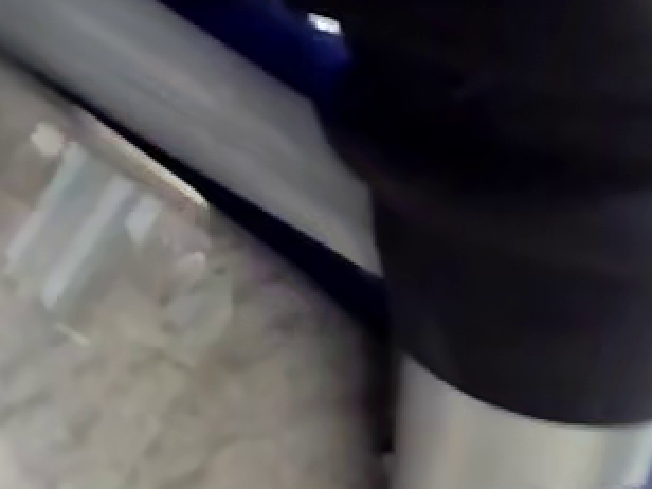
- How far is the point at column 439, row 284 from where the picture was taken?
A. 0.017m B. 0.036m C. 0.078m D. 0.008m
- C
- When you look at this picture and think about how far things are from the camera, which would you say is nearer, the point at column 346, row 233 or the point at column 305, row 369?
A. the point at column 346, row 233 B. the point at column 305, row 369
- A
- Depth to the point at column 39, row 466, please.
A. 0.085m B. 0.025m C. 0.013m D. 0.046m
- A
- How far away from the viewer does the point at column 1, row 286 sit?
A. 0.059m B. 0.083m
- B
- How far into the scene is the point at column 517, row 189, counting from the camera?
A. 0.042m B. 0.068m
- B
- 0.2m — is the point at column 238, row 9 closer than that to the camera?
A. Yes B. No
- A
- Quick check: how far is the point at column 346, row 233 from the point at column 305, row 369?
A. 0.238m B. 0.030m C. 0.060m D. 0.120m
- B
